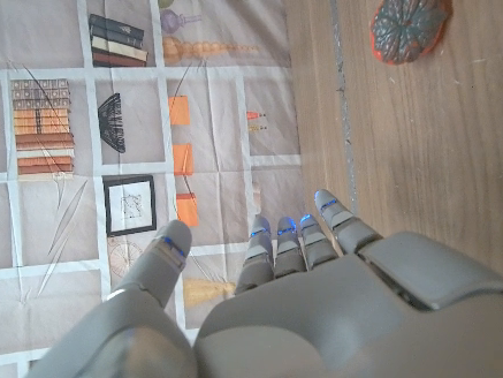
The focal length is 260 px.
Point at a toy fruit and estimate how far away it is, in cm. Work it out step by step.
Location: (410, 27)
Opposite edges: (371, 32), (442, 32)
Apparent span = 442 − 371 = 71 px
Physical span ≈ 4.1 cm
Distance = focal length × physical span ÷ apparent span = 260 × 4.1 ÷ 71 = 15.0 cm
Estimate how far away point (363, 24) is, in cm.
25.0
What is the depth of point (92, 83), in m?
0.514
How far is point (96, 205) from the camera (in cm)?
50.8
